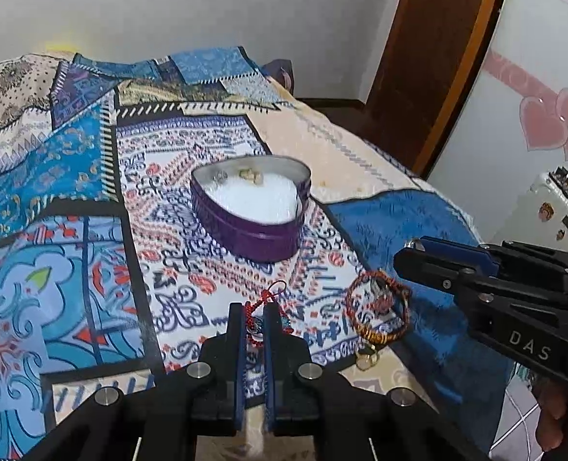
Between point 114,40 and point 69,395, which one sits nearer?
point 69,395

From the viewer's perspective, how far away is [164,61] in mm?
717

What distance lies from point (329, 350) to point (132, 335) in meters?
0.110

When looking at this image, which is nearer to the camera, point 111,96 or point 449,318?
point 449,318

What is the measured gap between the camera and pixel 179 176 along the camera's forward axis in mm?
281

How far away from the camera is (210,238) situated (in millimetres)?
224

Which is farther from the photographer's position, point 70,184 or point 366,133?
point 366,133

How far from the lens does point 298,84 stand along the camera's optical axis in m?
1.851

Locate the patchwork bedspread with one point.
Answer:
[27, 226]

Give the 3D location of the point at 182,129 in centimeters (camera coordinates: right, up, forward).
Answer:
(-11.6, 11.9, 32.1)

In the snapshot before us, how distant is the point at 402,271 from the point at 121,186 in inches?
9.85

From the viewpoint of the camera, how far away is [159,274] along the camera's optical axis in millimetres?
161

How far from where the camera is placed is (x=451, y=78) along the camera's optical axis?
1.421m

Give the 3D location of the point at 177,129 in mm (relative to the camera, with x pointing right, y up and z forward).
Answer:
(-121, 119, 318)

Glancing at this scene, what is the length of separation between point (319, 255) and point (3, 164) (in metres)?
0.500

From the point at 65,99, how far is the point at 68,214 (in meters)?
0.363

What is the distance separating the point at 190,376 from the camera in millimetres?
72

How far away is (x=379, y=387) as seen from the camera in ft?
0.509
